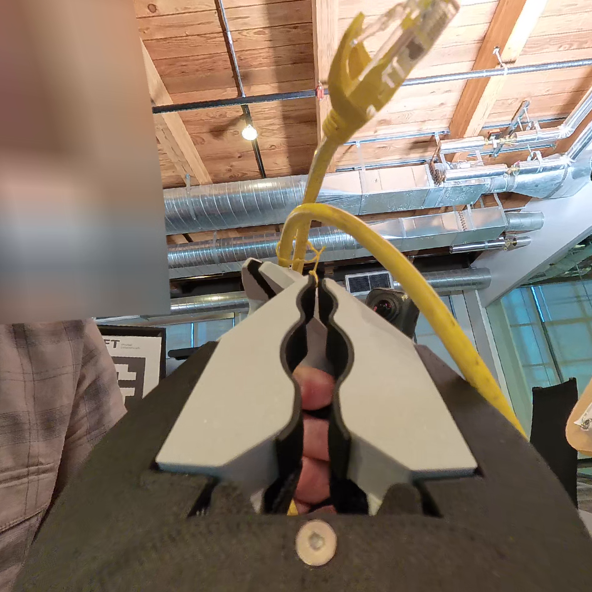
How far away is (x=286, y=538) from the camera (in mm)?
48

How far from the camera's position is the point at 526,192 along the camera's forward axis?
10.250 ft

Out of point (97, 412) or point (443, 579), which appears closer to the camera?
point (443, 579)

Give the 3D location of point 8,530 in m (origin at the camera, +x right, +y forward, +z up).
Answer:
(-0.231, 0.276, -0.191)

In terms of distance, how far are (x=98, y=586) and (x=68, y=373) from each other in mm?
369

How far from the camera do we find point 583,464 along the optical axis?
162.94 inches

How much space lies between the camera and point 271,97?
2.29 m

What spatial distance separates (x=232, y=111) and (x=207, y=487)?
10.873 feet

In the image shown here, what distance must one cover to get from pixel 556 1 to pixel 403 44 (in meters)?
3.38

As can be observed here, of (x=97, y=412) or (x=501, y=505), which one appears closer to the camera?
(x=501, y=505)

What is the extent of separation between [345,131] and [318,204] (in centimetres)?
3.0

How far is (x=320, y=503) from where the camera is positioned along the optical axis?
169 mm

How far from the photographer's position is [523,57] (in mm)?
2582

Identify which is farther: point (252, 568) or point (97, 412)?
point (97, 412)

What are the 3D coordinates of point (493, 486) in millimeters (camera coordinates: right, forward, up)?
(36, 57, -35)

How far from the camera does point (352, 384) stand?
80mm

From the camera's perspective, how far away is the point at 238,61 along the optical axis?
2.56 metres

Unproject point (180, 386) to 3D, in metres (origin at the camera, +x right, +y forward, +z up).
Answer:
(-0.027, 0.081, -0.022)

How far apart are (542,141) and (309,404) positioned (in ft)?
12.08

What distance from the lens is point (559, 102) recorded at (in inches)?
117.69
